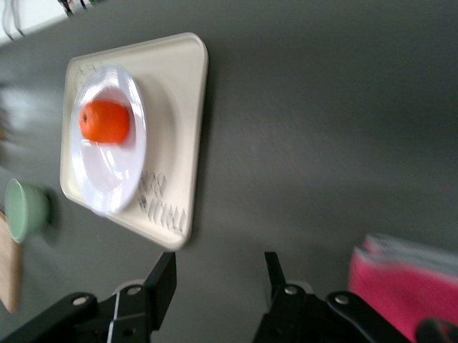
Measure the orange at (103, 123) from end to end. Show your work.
Physical span ≈ 6.4 cm
Edge pixels: (103, 143), (105, 99)
Span in the image = √((105 - 103)² + (143 - 99)²) = 44 px
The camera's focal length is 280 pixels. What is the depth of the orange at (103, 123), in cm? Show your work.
Depth = focal length × physical span / span in the image = 280 × 6.4 / 44 = 40.7 cm
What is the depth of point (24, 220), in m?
0.585
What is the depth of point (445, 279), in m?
0.178
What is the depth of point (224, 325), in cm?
31.4
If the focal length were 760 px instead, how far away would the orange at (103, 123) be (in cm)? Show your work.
Depth = focal length × physical span / span in the image = 760 × 6.4 / 44 = 110.5 cm
